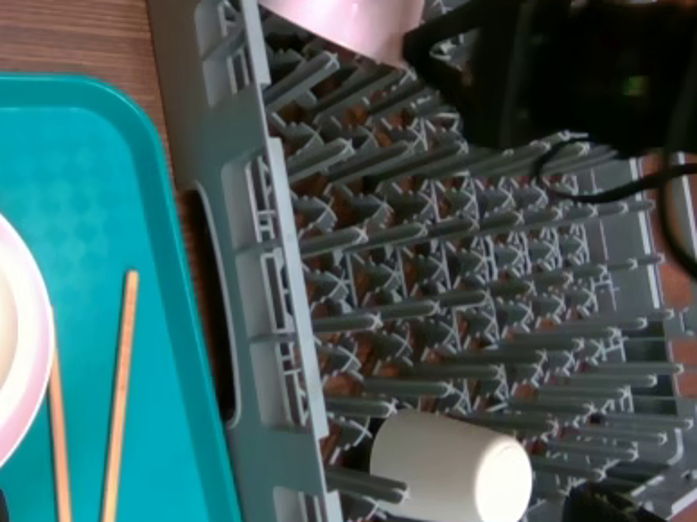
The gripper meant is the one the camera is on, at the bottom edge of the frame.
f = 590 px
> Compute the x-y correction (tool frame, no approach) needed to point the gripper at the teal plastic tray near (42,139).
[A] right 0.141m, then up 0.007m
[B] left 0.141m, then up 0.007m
[B] left 0.141m, then up 0.007m
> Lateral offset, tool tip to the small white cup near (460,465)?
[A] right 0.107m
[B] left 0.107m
[A] right 0.107m
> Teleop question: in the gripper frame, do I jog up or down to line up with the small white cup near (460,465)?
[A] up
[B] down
[B] down
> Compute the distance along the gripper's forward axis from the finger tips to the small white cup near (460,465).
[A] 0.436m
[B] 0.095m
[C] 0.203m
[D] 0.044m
[C] 0.203m
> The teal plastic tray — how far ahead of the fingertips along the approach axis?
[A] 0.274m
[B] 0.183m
[A] 0.274m
